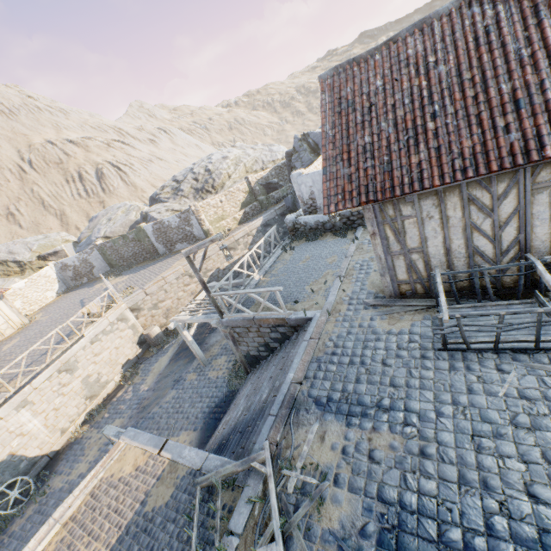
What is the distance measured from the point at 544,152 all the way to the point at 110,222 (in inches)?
1332

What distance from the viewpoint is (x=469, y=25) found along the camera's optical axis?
5.97 metres

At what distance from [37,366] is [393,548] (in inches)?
671

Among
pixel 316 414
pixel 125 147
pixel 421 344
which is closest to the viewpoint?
pixel 316 414

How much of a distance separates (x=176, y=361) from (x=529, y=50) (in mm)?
17233

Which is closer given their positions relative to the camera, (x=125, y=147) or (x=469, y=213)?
(x=469, y=213)

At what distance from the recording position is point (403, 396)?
5250 mm

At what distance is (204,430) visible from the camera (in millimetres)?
10617

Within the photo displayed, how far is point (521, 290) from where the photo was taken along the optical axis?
229 inches

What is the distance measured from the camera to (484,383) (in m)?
4.88

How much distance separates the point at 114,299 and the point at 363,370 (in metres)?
16.2

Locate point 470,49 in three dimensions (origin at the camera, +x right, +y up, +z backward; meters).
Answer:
(4.11, 4.76, -5.80)

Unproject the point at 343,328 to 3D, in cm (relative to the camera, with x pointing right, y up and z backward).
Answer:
(185, -145, -754)

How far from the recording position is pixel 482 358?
17.4 feet

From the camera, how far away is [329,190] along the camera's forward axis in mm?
7047

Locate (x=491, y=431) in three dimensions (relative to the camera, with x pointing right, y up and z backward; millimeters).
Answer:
(3318, -2404, -4238)

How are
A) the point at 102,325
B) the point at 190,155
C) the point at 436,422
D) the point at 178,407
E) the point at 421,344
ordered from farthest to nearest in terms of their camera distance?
the point at 190,155, the point at 102,325, the point at 178,407, the point at 421,344, the point at 436,422

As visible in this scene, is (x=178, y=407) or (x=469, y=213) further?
(x=178, y=407)

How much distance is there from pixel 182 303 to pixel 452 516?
1841cm

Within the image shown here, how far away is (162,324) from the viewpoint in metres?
19.0

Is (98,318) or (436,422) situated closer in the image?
(436,422)

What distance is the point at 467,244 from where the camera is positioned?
20.2ft

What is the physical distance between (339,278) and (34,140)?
79.5 m
